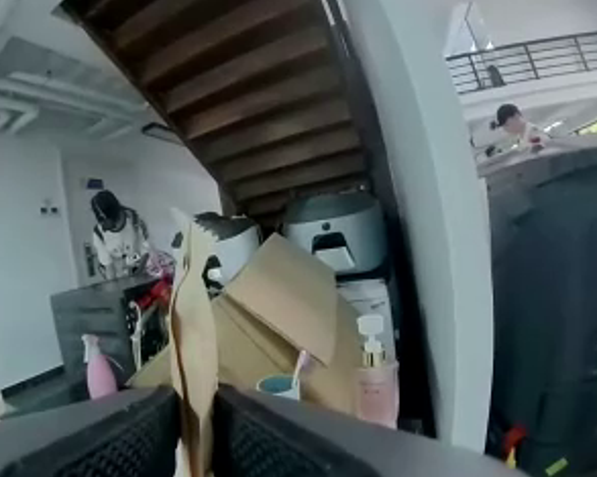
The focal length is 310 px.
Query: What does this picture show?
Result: A gripper's view of a cluttered indoor space beneath a staircase, with cardboard, bottles, a cup holding a toothbrush-like item, and people in the background.
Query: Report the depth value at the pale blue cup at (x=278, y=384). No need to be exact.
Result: Approximately 0.6 m.
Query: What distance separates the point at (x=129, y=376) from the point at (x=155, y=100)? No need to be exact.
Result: roughly 1.8 m
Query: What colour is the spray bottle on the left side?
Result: Pink
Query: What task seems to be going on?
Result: The gripper seems to be handling a thin, tan, cardboard-like piece.
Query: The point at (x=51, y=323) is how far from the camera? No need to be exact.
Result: Approximately 2.1 m.
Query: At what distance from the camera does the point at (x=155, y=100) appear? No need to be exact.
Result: 1.9 m, roughly.
